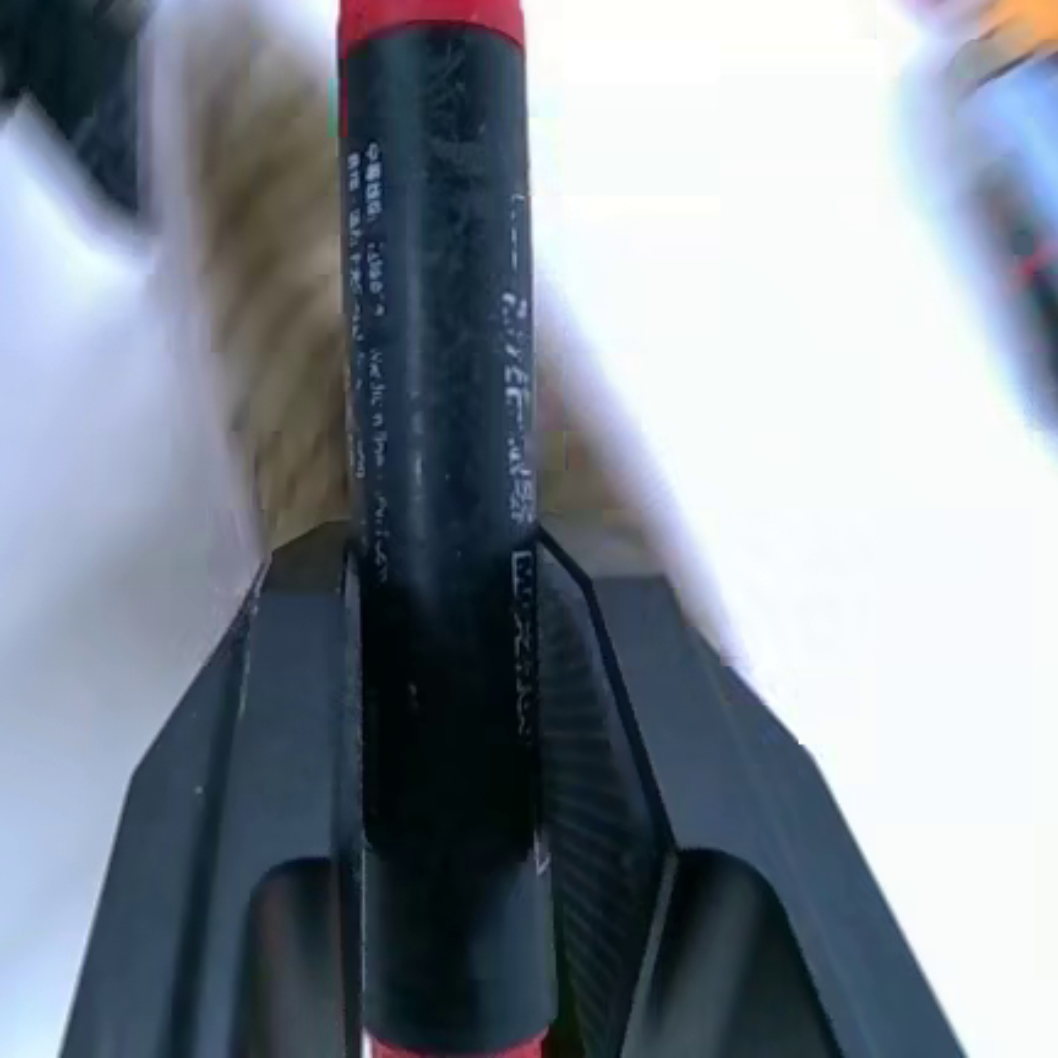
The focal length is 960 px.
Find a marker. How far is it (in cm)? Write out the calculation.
Location: (437, 263)
Edges: (354, 472), (535, 467)
Size in pixels = √((535 − 354)² + (472 − 467)²) = 181 px
Physical size ≈ 1.7 cm
Depth = focal length × physical size / size in pixels = 960 × 1.7 / 181 = 9.0 cm
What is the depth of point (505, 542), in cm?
8.8
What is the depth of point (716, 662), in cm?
6.9
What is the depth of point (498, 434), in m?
0.088
